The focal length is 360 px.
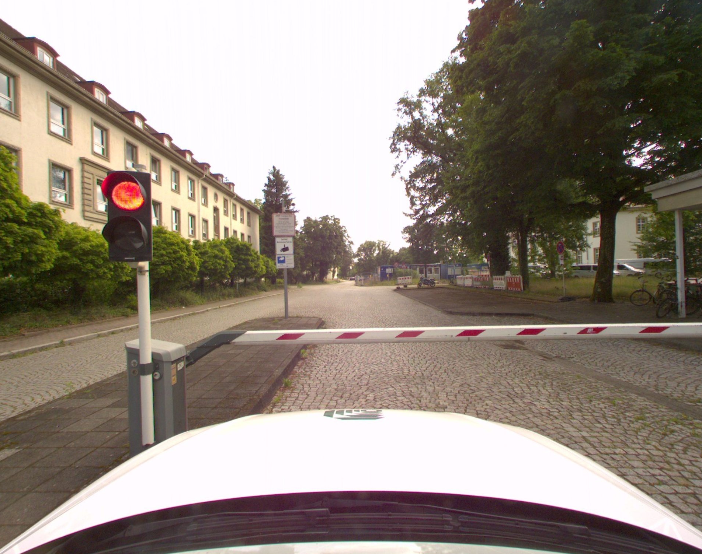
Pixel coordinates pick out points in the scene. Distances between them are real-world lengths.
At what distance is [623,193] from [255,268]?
25881 mm

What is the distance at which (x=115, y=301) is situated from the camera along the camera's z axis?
60.4 ft

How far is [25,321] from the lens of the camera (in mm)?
11386

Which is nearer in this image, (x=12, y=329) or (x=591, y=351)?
(x=591, y=351)

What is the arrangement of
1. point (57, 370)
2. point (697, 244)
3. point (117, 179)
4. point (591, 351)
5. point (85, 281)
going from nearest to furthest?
point (117, 179)
point (57, 370)
point (591, 351)
point (85, 281)
point (697, 244)

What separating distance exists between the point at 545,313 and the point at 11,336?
17071mm

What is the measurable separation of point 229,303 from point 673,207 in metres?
22.5

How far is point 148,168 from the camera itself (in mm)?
2592

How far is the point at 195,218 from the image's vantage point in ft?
113

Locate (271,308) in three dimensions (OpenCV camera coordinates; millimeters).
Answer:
(-4102, 1602, 18487)

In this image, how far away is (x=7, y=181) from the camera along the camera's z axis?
963cm

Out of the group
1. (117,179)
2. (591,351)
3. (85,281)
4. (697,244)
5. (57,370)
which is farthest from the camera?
(697,244)

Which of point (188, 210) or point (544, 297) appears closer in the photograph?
point (544, 297)

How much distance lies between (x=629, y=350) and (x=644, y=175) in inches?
369

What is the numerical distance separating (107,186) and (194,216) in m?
34.9

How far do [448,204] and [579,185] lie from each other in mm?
14878

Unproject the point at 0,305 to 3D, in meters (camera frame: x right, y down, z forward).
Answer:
(-13.87, 1.11, 14.08)

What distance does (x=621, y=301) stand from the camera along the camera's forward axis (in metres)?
15.4

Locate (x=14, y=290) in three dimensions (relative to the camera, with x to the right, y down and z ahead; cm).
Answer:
(-1382, 56, 1458)

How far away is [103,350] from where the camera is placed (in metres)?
8.45

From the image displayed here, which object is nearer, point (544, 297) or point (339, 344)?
point (339, 344)

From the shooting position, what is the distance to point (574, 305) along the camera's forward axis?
1451 centimetres

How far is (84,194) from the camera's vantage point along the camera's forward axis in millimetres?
20221
